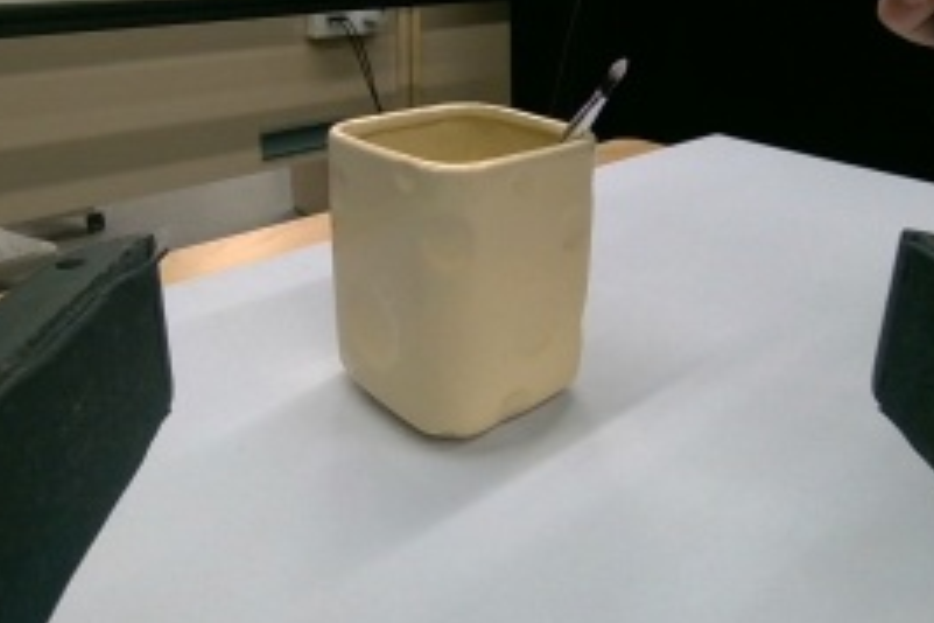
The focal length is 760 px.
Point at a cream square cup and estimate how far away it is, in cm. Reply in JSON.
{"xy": [460, 180], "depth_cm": 24.1}
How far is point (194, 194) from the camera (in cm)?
237.1
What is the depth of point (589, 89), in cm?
150.4
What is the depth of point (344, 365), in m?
0.317
